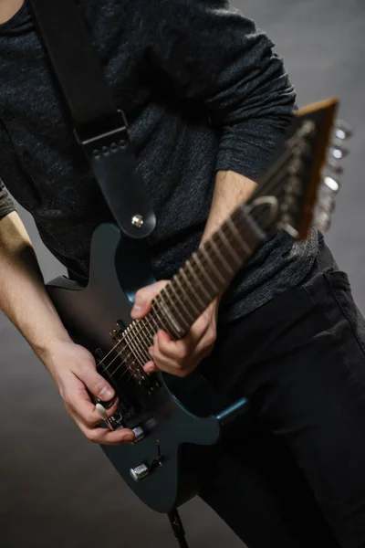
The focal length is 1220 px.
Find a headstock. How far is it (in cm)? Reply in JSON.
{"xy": [303, 173], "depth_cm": 123.7}
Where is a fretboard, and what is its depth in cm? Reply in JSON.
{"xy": [204, 275], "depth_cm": 137.5}
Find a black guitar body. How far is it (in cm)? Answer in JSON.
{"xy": [154, 407], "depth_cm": 164.1}
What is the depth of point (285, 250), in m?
1.599
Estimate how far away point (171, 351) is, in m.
1.476
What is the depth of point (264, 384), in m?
1.602
